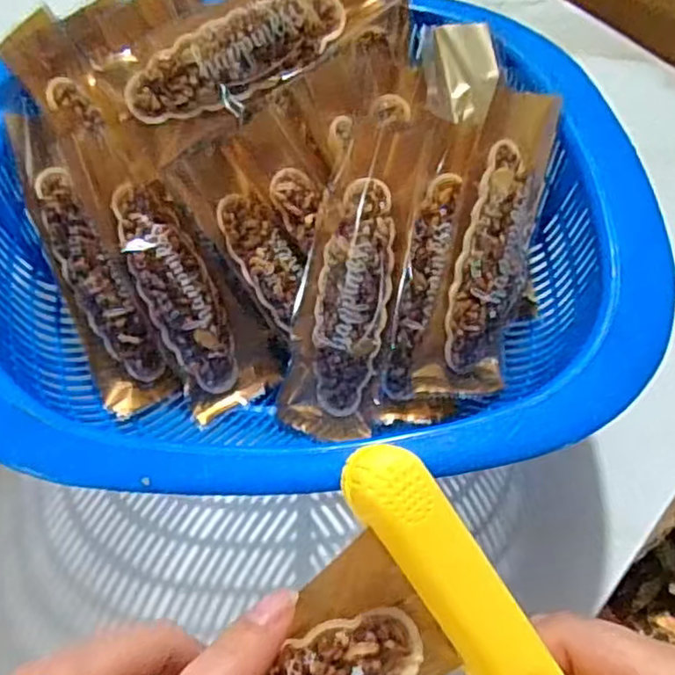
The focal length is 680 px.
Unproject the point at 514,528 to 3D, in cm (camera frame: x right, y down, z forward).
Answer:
(8.1, 8.8, 31.2)

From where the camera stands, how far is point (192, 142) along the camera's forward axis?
30.1cm

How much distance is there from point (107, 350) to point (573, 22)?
45.9 cm

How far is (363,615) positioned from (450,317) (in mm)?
151

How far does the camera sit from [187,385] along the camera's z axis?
12.77 inches

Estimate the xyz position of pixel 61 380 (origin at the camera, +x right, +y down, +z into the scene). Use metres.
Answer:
(-0.120, 0.019, 0.296)

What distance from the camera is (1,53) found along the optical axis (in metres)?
0.302

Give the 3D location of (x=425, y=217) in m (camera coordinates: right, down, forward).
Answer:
(0.040, -0.054, 0.305)

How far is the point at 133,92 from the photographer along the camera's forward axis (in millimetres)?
290

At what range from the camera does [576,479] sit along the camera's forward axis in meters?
0.326

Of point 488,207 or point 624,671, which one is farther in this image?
point 488,207

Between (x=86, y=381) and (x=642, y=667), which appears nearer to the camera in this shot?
(x=642, y=667)

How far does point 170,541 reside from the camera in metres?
0.306

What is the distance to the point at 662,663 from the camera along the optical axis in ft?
0.629

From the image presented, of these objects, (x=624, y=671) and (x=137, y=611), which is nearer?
(x=624, y=671)

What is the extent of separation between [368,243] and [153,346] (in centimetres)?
11.4

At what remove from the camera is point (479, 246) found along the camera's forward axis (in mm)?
295

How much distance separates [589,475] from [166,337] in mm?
212

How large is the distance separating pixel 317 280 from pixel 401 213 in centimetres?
4.8

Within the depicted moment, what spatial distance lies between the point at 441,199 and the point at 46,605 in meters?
0.247

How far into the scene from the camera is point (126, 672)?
15.8 centimetres
